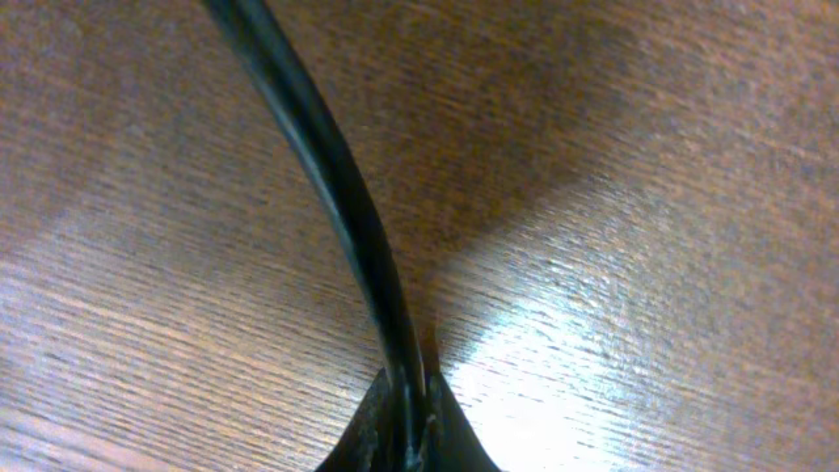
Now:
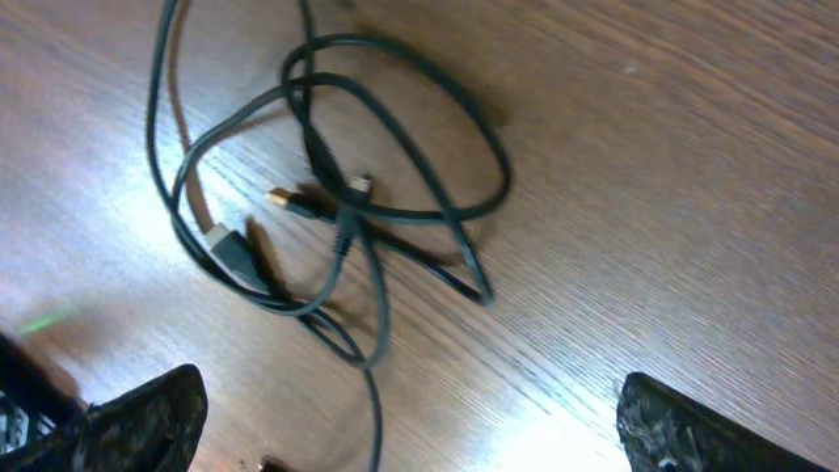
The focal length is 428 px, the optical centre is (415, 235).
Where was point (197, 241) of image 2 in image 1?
out of view
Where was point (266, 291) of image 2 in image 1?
out of view
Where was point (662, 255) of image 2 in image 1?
[122, 136]
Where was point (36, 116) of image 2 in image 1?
out of view
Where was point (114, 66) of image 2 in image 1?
out of view
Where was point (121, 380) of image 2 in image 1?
out of view
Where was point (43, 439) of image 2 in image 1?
on the gripper
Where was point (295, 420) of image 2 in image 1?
out of view
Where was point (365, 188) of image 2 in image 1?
out of view
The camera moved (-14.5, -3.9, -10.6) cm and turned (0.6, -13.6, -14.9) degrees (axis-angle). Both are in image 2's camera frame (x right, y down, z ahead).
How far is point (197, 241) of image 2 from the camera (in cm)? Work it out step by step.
In image 1: out of view, so can't triangulate
Depth ≈ 30.3 cm
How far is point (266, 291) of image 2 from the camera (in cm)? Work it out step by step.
In image 1: out of view, so can't triangulate
Depth ≈ 28.8 cm
